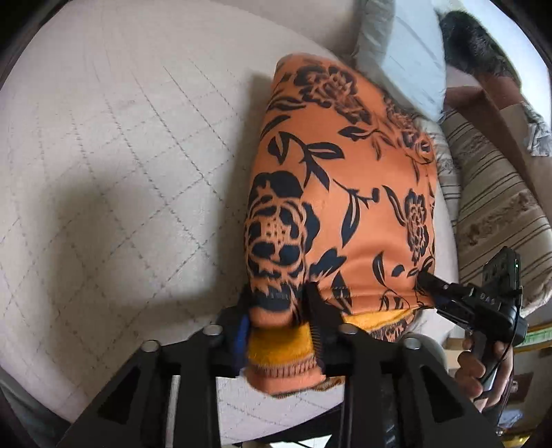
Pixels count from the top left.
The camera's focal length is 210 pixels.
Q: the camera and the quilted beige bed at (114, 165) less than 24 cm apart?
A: Yep
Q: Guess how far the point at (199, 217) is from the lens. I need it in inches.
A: 4.8 in
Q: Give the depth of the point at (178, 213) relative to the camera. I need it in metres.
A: 0.115 m
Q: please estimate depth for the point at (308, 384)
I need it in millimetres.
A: 84 mm
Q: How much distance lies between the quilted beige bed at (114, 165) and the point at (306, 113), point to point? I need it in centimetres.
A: 12.2 cm
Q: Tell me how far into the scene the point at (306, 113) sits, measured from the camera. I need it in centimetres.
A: 11.3 cm
